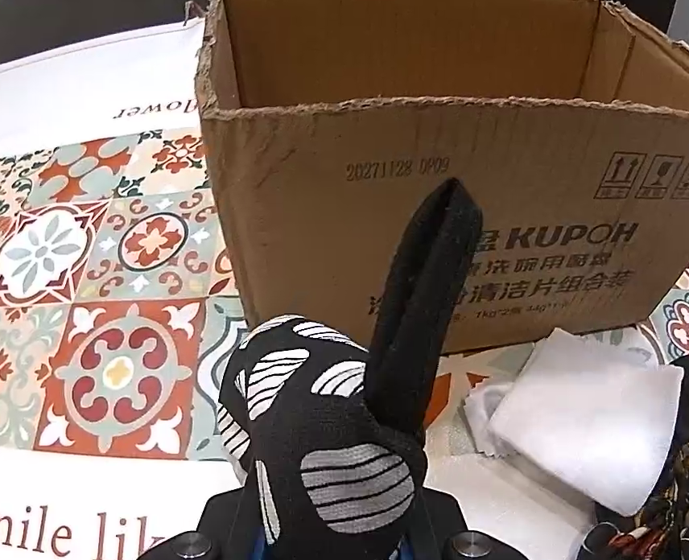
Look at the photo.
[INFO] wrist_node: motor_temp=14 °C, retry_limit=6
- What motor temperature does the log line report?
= The log line reports a motor temperature of 14 °C.
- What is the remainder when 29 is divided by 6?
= The remainder is 5
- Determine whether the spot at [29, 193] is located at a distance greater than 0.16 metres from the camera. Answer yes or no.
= yes
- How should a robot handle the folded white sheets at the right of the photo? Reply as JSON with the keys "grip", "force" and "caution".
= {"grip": "pinch a raised edge or corner", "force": "light", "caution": "lift slowly, as thin, soft material can tear or unfold"}
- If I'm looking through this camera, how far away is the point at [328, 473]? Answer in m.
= 0.074
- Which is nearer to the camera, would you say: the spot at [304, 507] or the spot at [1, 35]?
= spot at [304, 507]
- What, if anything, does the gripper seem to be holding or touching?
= It seems to be holding a black fabric item with white striped oval shapes.
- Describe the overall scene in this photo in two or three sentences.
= An open cardboard carton with dark printed text stands on a surface covered in a colourful, tile-patterned cloth. In front of it is a black fabric item with white striped oval shapes and a long black strap or handle. Some folded white tissue or cloth lies to the right.
